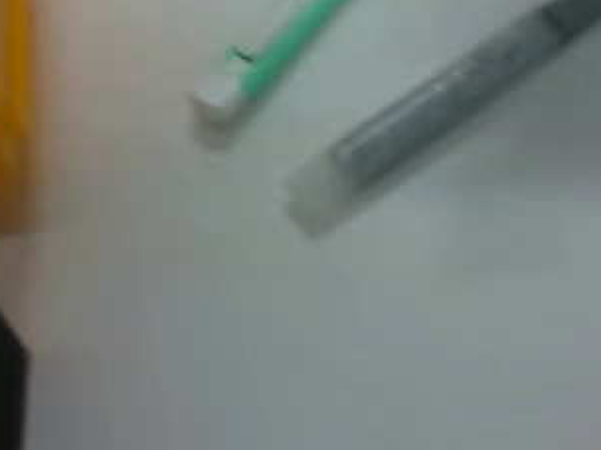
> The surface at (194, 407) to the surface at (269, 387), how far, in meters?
0.022 m.
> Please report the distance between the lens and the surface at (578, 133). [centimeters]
36.9 cm.
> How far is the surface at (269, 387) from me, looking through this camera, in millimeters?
338 mm.
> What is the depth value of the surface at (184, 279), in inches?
14.1 in.
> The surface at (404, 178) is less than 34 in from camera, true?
Yes.
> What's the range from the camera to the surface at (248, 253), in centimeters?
35.9 cm.
